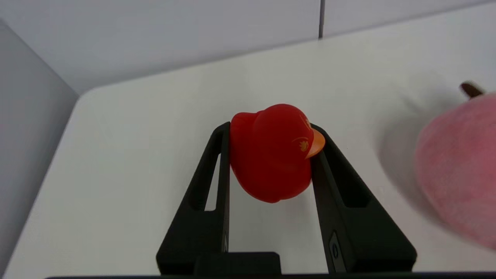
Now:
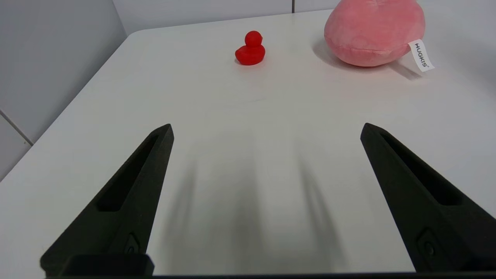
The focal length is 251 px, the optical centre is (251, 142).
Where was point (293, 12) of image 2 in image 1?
[320, 37]
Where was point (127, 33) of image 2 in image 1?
[76, 91]
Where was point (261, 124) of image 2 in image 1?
out of view
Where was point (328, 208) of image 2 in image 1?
out of view
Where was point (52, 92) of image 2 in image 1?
out of view
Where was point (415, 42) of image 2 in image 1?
out of view
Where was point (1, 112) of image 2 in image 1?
out of view
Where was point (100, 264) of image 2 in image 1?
on the gripper
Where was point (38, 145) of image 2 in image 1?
out of view
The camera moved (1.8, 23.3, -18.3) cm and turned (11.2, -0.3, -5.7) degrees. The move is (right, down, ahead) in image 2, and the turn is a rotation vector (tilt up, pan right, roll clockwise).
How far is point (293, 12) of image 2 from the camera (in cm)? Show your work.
Same point in image 1: (320, 37)
Lens distortion: small
Corrected for the turn = (320, 37) rotated by (-11.2, 0.3, 5.7) degrees = (325, 98)
Disparity in y = 98 − 12 = 86 px
Pixels from centre = 98 − 142 = -44 px
Depth = (focal length × move down − pixels from centre × move ahead) ÷ disparity = (251 × 23.3 − (-44) × (-18.3)) ÷ 86 = (5848.3 − 805.2) ÷ 86 = 5043.1 ÷ 86 = 58.6 cm
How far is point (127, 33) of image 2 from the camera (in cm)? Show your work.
Same point in image 1: (76, 91)
Lens distortion: small
Corrected for the turn = (76, 91) rotated by (-11.2, 0.3, 5.7) degrees = (86, 124)
Disparity in y = 124 − 33 = 91 px
Pixels from centre = 124 − 142 = -18 px
Depth = (focal length × move down − pixels from centre × move ahead) ÷ disparity = (251 × 23.3 − (-18) × (-18.3)) ÷ 91 = (5848.3 − 329.4) ÷ 91 = 5518.9 ÷ 91 = 60.6 cm
